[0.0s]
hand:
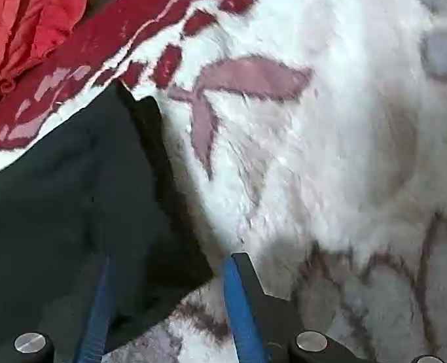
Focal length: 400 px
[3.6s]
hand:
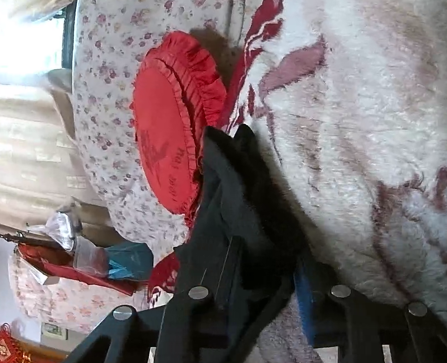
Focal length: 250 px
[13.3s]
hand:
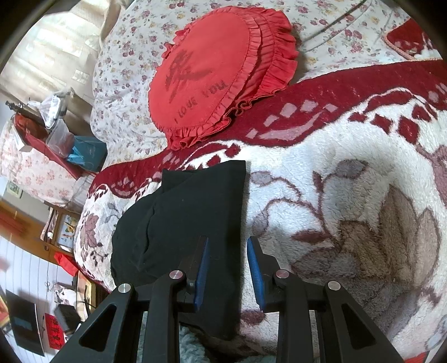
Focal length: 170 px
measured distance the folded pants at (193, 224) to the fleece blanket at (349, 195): 16.0cm.
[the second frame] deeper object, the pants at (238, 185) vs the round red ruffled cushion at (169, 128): The round red ruffled cushion.
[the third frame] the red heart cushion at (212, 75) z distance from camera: 25.9cm.
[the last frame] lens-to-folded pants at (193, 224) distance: 19.1cm.
